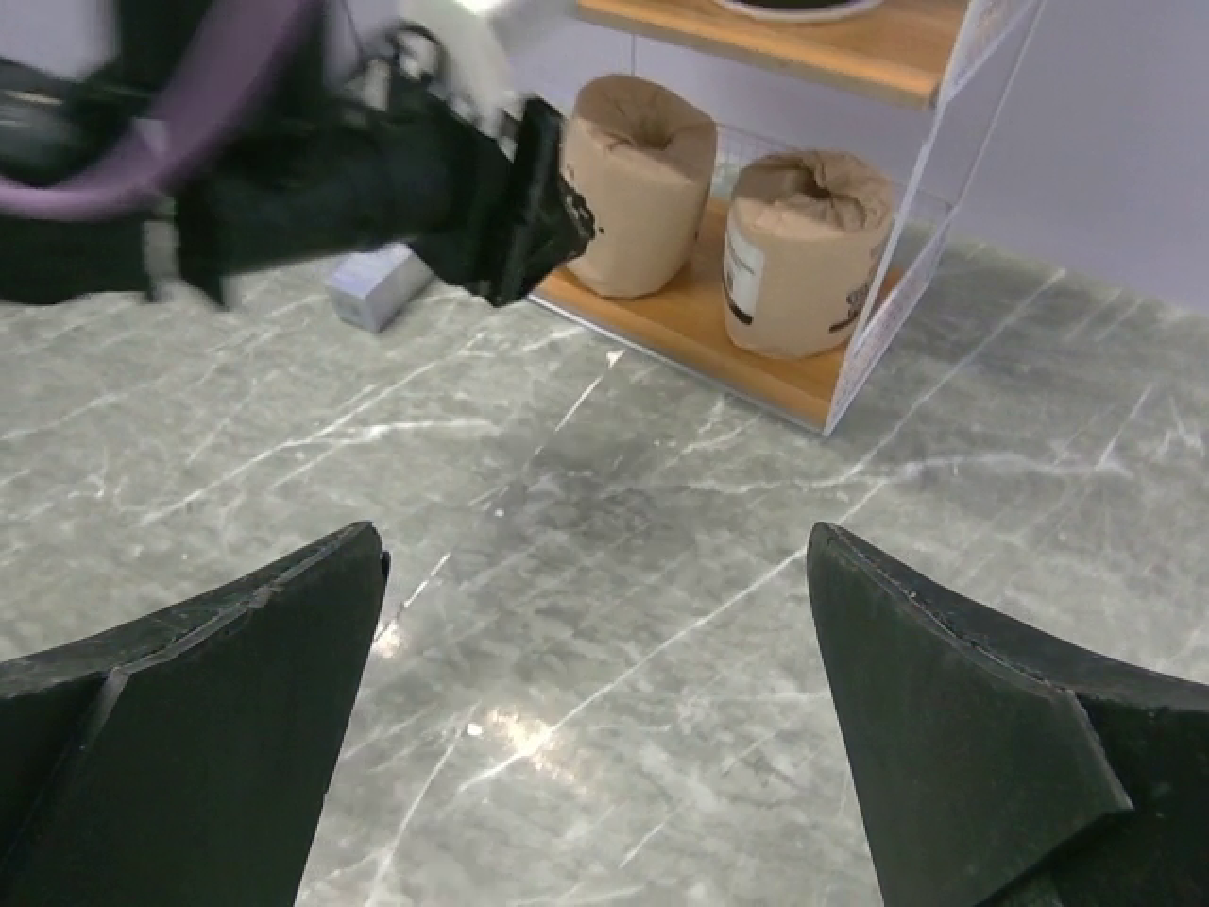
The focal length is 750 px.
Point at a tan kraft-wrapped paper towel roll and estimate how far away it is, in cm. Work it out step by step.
Pixel: (639, 150)
Endpoints: (607, 297), (655, 83)
Apparent size = sqrt((655 - 607)**2 + (297 - 83)**2) = 219 px
Actual size ~ 16.0 cm
Depth = focal length * actual size / apparent size = 750 * 16.0 / 219 = 54.8 cm
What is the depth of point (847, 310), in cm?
52.7
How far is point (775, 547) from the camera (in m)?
0.480
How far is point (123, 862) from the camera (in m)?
0.075
